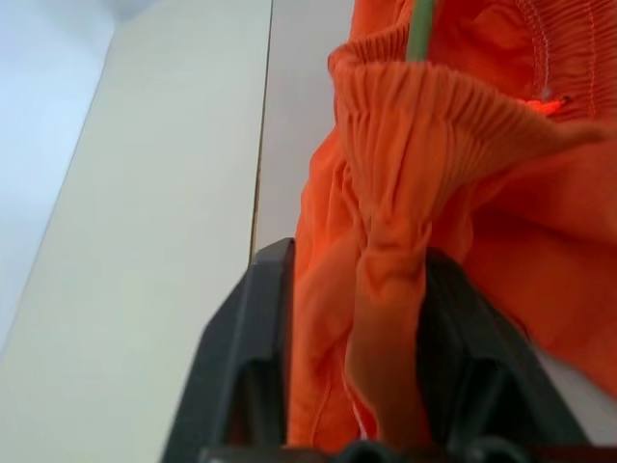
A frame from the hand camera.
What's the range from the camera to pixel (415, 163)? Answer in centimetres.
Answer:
6.4 centimetres.
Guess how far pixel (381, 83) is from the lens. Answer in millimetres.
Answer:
64 millimetres.
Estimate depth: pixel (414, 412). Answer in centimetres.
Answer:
7.2 centimetres.
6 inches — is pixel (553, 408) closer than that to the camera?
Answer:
Yes.
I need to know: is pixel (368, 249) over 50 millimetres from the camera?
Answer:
Yes.
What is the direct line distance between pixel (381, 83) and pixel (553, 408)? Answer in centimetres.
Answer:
6.0 centimetres.
